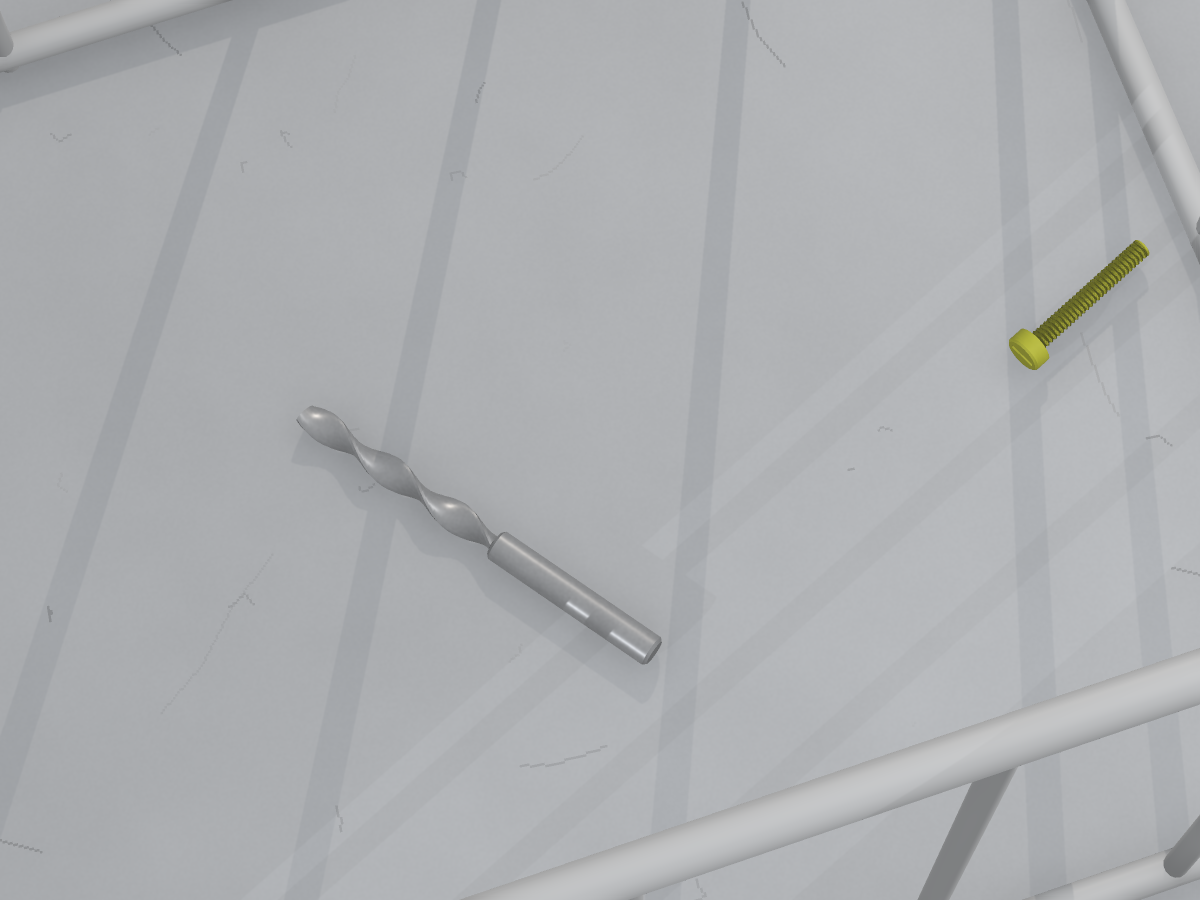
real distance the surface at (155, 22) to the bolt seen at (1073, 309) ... 183 mm
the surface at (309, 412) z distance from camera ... 602 mm
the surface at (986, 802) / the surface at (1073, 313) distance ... 193 mm
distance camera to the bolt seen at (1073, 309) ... 606 mm
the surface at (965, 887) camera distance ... 578 mm
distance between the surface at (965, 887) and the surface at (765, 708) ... 48 mm
